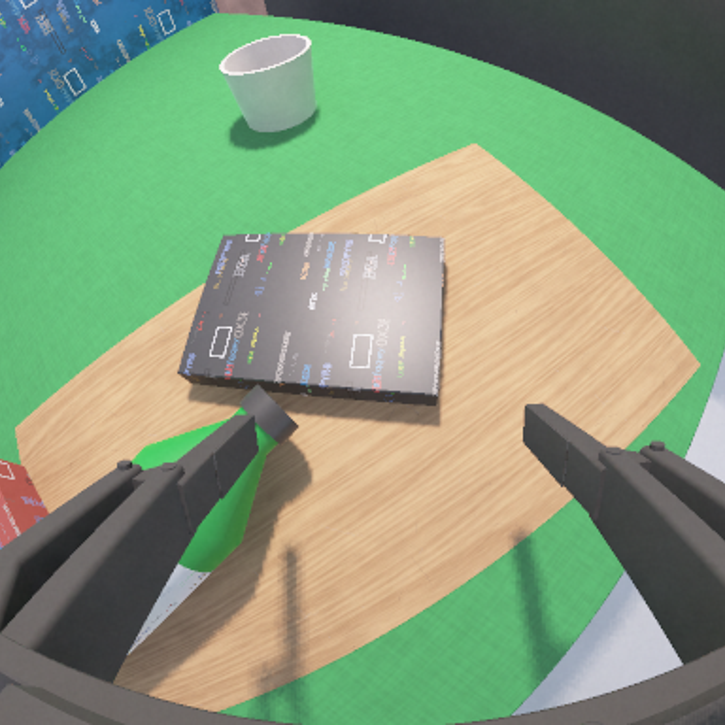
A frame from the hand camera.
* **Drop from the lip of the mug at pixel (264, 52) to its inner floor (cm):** 7.1 centimetres
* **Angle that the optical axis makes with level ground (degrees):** 66 deg
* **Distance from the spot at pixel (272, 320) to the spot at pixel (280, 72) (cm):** 22.9 centimetres
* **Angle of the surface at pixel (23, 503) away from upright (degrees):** 0 deg
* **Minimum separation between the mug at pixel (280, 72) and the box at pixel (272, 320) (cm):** 15.0 centimetres
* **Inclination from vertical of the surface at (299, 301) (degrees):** 90 deg
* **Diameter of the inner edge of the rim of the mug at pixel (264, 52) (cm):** 8.0 centimetres
